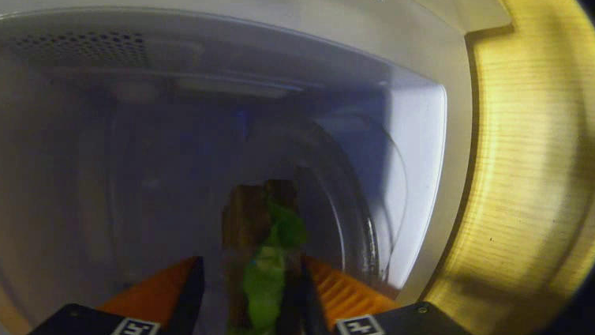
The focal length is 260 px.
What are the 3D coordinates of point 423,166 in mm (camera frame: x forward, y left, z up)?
(101, -54, 0)

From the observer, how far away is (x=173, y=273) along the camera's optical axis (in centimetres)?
10.7

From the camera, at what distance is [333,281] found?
0.356 feet

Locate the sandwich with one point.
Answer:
(263,259)

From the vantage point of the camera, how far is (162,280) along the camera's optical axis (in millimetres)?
98

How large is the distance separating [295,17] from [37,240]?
0.183 meters

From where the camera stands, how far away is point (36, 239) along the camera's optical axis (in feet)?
0.285

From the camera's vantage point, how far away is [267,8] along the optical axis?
0.172ft

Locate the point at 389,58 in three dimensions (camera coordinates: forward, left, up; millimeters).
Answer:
(73, -31, 39)

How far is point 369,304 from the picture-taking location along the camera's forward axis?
8.7 centimetres

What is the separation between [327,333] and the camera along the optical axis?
71mm

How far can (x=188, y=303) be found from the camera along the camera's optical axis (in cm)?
9.1
